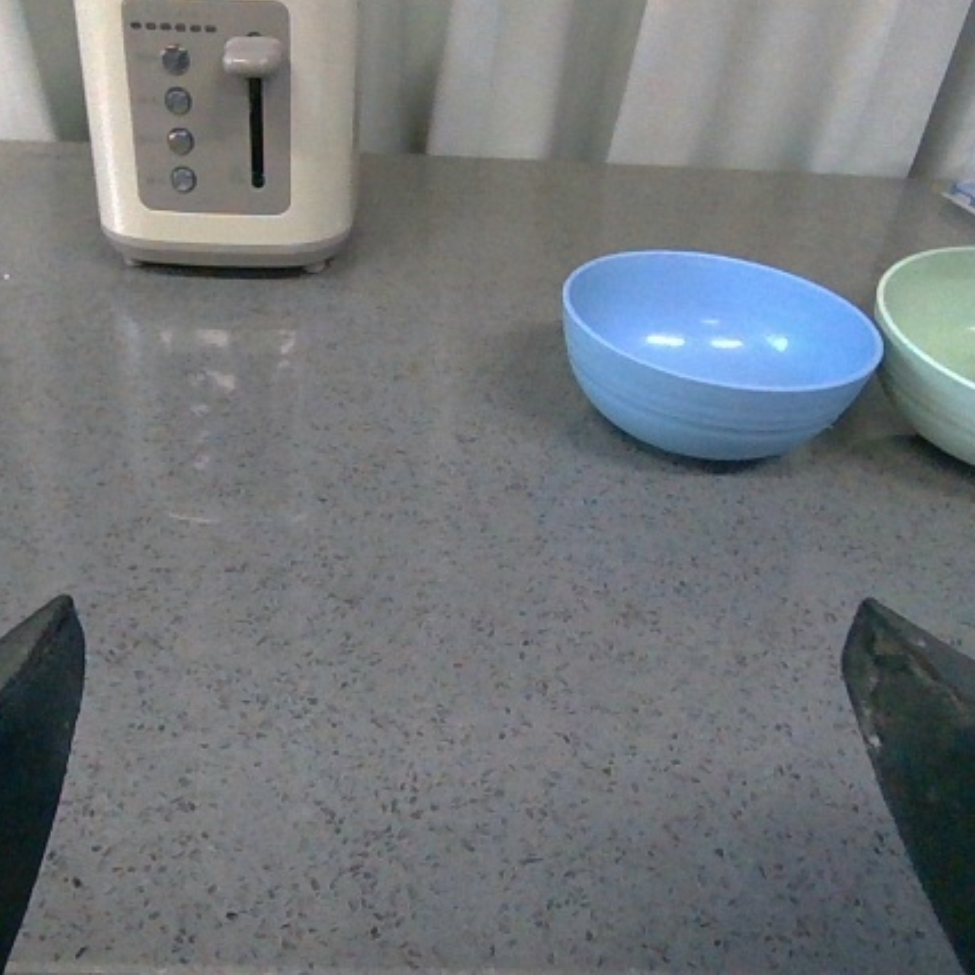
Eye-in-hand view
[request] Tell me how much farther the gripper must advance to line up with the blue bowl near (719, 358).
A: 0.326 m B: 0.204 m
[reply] A
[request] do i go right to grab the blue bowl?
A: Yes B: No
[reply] A
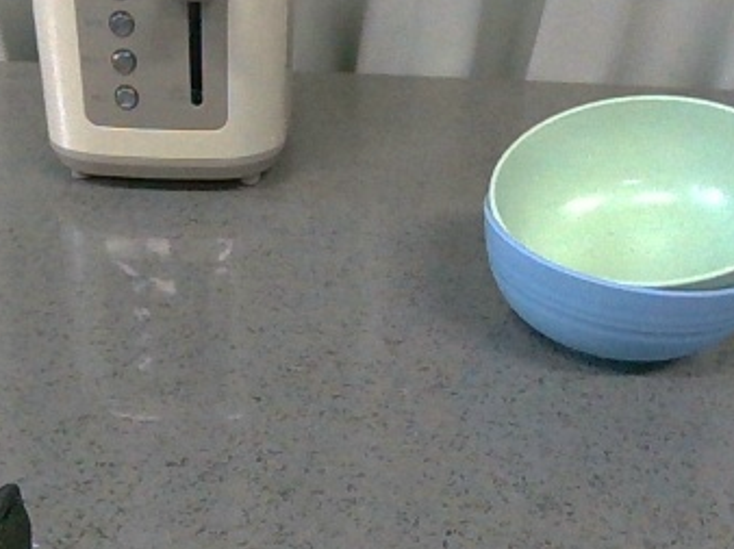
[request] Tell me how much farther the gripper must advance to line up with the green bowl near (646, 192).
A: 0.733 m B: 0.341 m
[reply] B
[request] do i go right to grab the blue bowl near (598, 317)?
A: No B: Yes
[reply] B
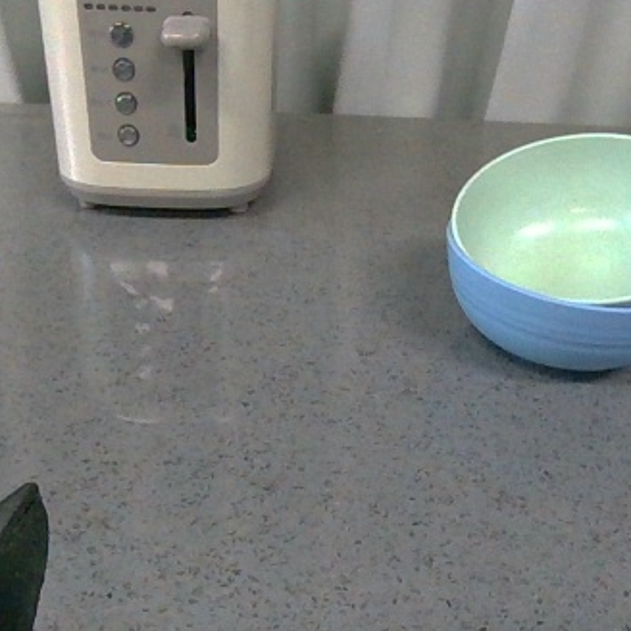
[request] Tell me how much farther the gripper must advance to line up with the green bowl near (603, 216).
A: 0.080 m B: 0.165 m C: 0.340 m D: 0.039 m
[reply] C
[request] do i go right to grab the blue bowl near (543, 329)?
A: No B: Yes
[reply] B
